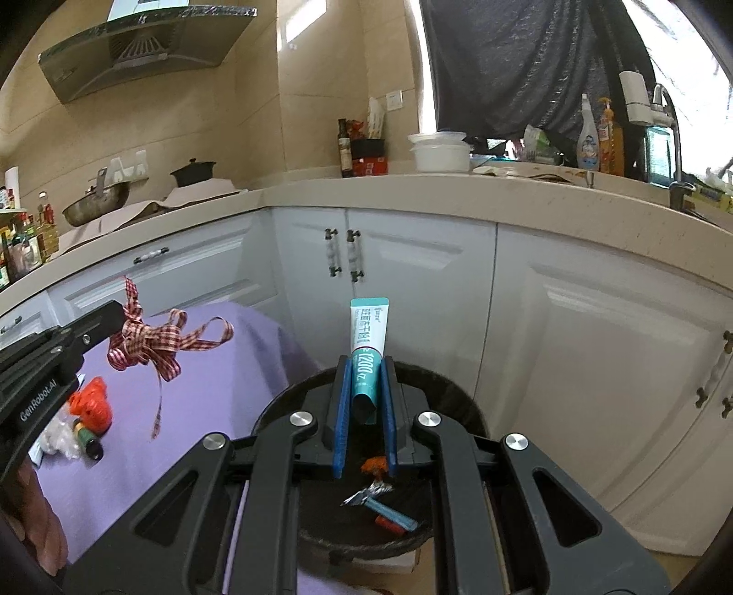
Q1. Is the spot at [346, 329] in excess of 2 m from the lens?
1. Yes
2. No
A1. 2

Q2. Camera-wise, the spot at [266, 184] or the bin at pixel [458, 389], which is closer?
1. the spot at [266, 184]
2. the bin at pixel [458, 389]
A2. 2

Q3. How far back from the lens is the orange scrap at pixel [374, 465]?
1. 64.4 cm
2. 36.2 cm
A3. 2

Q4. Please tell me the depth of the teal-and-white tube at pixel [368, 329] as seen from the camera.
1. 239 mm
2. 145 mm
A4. 2

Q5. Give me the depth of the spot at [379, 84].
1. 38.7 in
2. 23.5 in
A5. 1

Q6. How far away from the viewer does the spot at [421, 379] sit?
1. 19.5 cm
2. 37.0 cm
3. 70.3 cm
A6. 2

